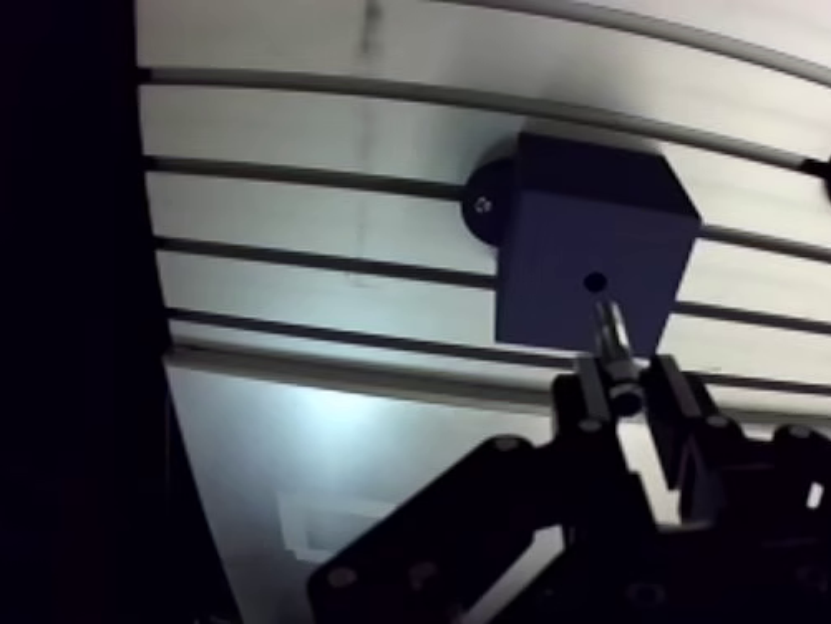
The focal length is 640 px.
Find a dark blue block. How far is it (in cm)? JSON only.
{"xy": [602, 221], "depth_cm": 24.9}
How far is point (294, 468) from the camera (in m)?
0.417
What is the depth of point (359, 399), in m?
0.379
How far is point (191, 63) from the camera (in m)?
0.267
